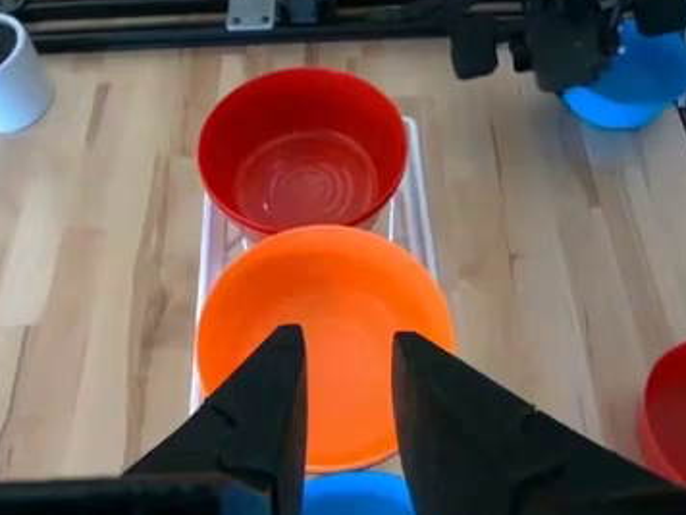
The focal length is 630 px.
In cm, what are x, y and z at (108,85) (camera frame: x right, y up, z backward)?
(-24.7, 18.1, -63.7)

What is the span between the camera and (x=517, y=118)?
0.614 m

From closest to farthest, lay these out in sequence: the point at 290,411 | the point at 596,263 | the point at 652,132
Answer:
the point at 290,411 → the point at 596,263 → the point at 652,132

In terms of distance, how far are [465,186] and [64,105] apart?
0.412 meters

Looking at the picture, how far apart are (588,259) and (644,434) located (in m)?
0.154

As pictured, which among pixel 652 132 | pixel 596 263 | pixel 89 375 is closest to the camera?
pixel 89 375

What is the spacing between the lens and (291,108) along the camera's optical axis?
0.392m

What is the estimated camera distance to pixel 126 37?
0.656 meters

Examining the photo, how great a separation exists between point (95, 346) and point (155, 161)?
190 mm

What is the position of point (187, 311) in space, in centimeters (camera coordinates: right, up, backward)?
(-13.0, -4.5, -51.4)

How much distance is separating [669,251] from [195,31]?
1.662ft

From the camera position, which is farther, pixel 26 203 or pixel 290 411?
pixel 26 203

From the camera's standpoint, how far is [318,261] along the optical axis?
0.324 m

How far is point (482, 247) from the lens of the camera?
0.545 m

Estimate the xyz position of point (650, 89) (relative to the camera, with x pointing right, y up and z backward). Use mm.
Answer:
(285, 157, -598)

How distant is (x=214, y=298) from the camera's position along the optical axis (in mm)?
296

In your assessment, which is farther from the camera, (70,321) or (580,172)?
(580,172)

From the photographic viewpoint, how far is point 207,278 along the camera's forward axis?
1.177 feet

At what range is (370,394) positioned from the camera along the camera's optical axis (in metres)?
0.321

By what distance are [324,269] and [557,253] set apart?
0.947 ft

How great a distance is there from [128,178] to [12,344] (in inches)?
7.16

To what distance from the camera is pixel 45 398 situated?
1.563 ft

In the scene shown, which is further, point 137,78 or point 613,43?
point 137,78
